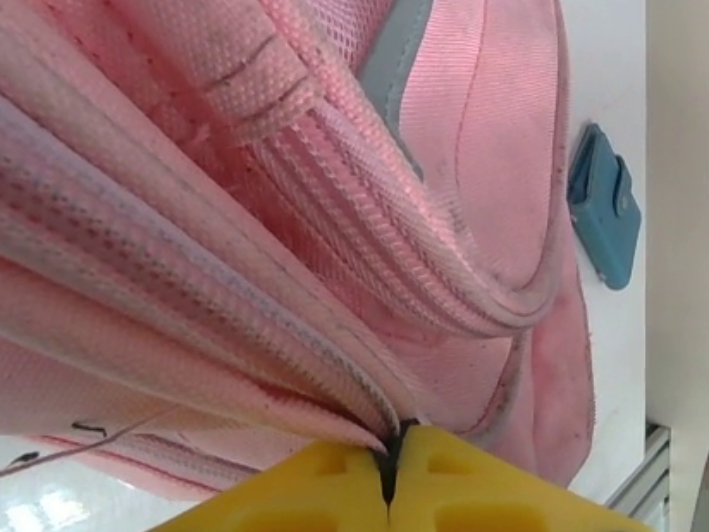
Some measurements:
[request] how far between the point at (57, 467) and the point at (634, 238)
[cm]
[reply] ~43.8 cm
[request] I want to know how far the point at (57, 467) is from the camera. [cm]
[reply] About 21.9 cm.
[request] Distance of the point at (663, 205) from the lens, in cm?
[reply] The camera is 63.0 cm from the point at (663, 205).
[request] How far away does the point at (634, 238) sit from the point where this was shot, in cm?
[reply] Its depth is about 51.7 cm.
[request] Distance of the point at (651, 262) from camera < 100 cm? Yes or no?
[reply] yes
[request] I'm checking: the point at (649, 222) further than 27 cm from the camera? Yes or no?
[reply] yes
